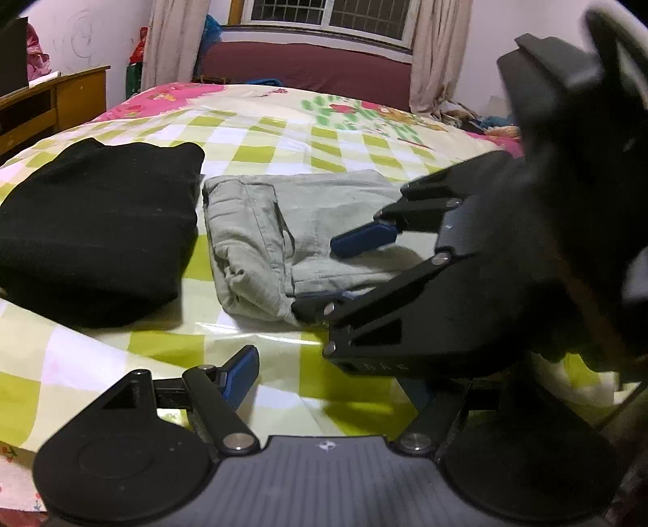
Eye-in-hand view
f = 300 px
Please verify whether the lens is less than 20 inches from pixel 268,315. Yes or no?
yes
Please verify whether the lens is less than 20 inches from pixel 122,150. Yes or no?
yes
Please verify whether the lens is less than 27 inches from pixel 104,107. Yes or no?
no
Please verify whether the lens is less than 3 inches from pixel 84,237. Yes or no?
no
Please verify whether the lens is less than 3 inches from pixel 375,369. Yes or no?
no
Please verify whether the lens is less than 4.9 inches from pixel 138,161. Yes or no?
no
